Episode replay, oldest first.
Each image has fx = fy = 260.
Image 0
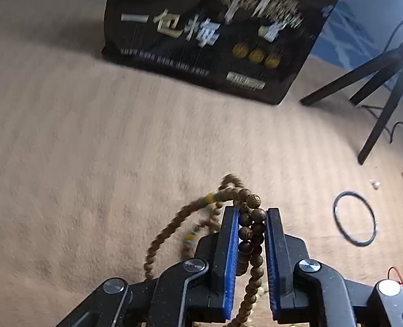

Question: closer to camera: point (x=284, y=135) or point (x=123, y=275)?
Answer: Point (x=123, y=275).

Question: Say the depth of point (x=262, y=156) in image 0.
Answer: 10.8 inches.

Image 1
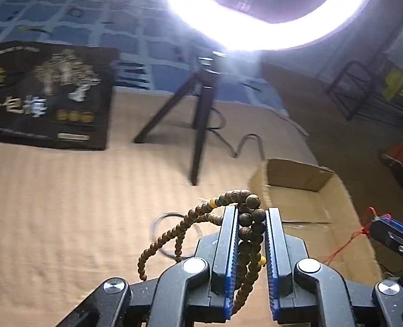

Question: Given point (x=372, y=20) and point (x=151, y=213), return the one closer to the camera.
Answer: Point (x=151, y=213).

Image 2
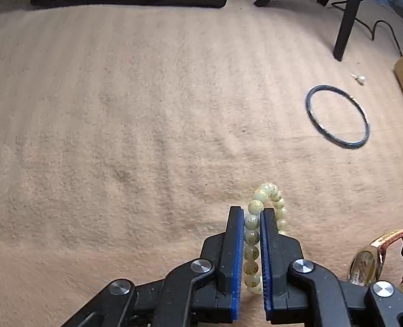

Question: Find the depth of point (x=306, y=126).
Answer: 8.0 inches.

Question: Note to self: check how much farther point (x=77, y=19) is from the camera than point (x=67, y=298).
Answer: 3.5 inches.

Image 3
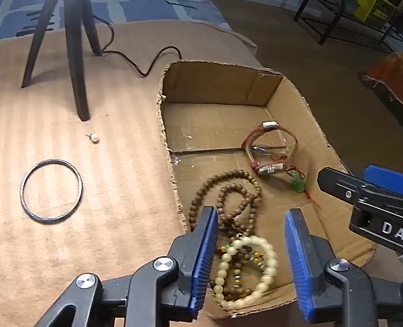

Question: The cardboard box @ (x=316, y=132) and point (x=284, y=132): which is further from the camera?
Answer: Point (x=284, y=132).

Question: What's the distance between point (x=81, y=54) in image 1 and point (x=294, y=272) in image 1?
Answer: 13.3 inches.

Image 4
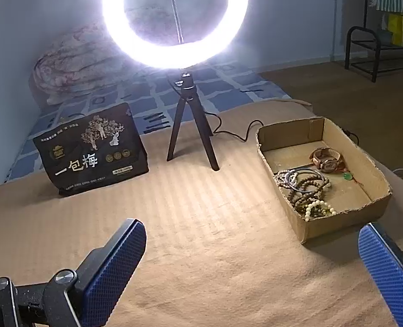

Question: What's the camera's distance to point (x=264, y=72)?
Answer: 76.6 inches.

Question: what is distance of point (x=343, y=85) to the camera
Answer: 62.0 inches.

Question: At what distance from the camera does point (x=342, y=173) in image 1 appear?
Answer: 47.1 inches.

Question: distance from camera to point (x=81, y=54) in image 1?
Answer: 11.6 inches.

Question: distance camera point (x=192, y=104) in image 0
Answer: 11.3 inches.

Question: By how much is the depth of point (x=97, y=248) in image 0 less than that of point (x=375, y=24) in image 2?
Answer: 5.1 inches.

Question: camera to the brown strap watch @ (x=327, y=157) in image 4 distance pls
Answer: 19.8 inches.

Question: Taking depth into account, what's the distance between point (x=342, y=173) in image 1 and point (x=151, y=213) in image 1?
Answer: 45.2 inches.

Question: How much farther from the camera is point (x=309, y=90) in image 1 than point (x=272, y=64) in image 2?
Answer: 61.2 inches.

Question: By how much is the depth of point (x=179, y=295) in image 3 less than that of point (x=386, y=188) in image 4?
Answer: 10.7 inches.

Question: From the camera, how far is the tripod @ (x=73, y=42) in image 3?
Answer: 9.6 inches.

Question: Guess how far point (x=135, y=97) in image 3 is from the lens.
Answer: 13.0 inches.

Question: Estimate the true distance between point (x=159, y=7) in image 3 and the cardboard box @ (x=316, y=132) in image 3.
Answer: 18.5 inches.

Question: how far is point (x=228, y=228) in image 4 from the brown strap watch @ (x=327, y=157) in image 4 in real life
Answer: 10.3 inches.

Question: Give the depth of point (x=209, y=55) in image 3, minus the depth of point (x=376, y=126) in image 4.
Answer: -27.5 inches.

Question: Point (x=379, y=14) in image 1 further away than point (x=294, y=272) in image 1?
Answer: Yes.

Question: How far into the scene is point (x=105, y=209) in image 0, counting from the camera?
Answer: 8.0 inches.

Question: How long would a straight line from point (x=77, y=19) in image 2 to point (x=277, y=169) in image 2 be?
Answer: 9.4 inches.

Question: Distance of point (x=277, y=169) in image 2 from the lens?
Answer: 7.2 inches.

